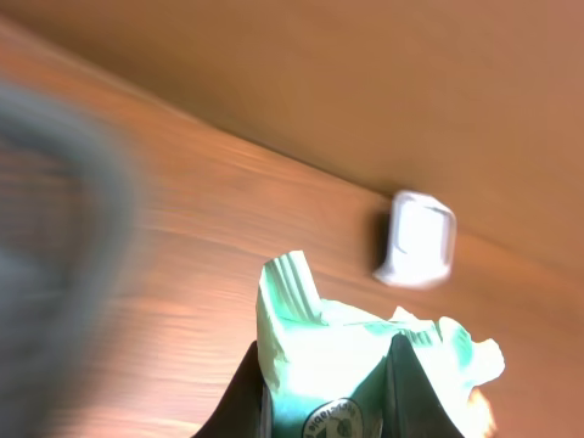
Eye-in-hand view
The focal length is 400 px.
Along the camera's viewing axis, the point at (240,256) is 533mm out.
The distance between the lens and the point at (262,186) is 581mm.
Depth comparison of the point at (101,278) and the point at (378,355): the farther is the point at (101,278).
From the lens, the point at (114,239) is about 481mm away.
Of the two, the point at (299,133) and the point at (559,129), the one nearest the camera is the point at (559,129).
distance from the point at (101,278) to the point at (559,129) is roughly 569mm
